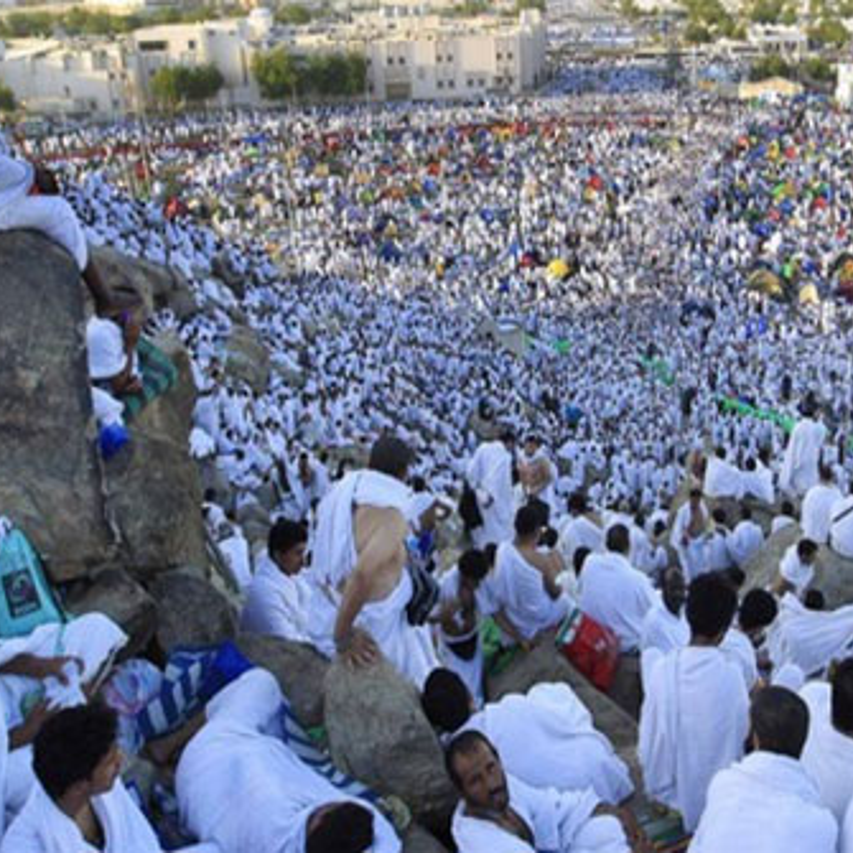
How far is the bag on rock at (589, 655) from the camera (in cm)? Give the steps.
Edge pixels: (565, 623), (615, 674)
Actual size ~ 32.3 cm
Size in pixels = sqrt((615 - 565)**2 + (674 - 623)**2) = 71 px
Focal length ~ 1090 px
Distance = focal length * actual size / size in pixels = 1090 * 32.3 / 71 = 495.9 cm
